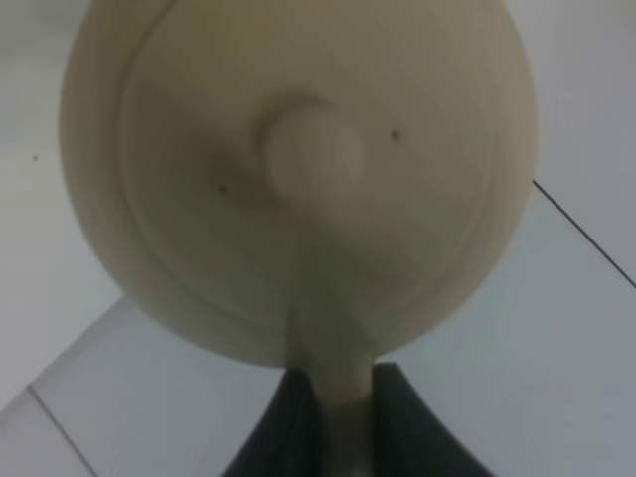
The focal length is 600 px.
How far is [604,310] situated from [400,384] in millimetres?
386

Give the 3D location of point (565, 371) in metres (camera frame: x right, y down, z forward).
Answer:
(0.186, 0.096, 0.450)

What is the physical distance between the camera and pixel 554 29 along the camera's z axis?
417 mm

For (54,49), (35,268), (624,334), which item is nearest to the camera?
(54,49)

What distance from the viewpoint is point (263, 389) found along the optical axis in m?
0.497

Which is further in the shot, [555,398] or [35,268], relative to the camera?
[555,398]

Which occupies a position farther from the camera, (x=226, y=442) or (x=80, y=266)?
(x=226, y=442)

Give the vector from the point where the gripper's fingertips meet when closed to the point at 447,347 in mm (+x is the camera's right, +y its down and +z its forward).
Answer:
(96, 50, 341)

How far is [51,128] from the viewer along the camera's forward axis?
0.795 ft

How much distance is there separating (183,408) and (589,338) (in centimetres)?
32.8

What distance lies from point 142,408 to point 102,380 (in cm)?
4.3

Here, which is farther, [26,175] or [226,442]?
[226,442]

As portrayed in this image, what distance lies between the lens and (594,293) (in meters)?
0.438

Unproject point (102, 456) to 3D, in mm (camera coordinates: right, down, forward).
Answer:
(-185, 186, 525)

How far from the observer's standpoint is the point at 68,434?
0.530 meters

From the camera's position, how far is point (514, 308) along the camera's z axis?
44.9 centimetres

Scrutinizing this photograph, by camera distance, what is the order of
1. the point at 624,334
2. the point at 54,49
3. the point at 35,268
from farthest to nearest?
the point at 624,334, the point at 35,268, the point at 54,49

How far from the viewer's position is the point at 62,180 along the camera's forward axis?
28.1 centimetres

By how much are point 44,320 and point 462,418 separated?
0.315 metres

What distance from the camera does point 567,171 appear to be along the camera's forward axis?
424 mm

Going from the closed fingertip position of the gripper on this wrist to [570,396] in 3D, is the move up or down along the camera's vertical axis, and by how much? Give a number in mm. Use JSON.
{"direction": "down", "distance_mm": 84}

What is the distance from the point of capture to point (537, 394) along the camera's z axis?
1.494 ft

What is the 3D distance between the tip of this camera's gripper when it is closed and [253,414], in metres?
0.401

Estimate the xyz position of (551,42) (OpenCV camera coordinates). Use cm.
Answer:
(16.3, -13.8, 41.9)

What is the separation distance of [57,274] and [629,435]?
417 millimetres

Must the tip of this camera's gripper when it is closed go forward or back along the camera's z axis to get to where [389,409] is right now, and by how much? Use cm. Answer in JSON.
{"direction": "back", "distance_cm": 2.4}

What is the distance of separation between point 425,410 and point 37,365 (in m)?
0.475
